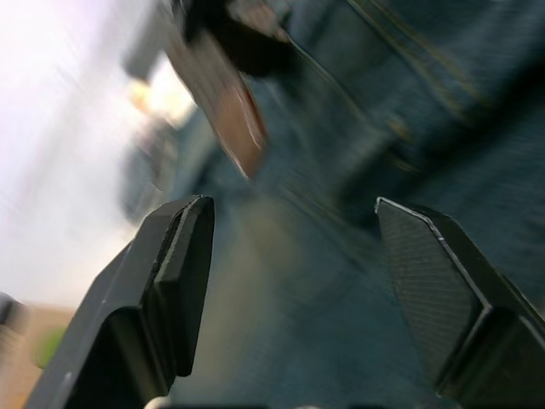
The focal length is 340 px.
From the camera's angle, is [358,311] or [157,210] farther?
[358,311]

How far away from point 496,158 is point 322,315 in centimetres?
11.1

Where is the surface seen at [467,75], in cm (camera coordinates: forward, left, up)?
(13.0, -7.8, 5.0)

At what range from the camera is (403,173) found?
152mm

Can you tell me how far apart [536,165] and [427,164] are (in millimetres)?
38

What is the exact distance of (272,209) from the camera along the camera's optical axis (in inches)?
10.08

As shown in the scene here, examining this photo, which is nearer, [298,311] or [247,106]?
[247,106]

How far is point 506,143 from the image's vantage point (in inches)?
4.70

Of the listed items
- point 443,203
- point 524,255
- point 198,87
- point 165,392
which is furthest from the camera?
point 198,87

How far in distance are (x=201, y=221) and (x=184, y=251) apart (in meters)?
0.01

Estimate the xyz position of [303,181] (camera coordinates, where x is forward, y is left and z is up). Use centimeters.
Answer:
(22.8, -2.3, 1.5)

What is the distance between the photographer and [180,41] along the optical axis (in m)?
0.19

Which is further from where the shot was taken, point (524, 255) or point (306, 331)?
point (306, 331)

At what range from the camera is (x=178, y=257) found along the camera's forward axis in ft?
0.21

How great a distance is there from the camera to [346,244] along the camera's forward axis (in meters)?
0.18

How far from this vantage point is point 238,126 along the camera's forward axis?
157 millimetres

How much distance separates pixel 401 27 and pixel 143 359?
0.19 metres

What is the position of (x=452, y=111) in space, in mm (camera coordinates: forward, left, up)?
(133, -74, 37)

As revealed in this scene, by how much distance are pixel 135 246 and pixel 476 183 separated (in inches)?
4.80

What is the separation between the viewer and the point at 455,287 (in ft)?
0.20

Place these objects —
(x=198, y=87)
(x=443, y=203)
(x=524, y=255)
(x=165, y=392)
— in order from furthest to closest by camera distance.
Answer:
(x=198, y=87)
(x=443, y=203)
(x=524, y=255)
(x=165, y=392)

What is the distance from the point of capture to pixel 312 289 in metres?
0.19

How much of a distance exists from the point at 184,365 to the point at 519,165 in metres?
0.12
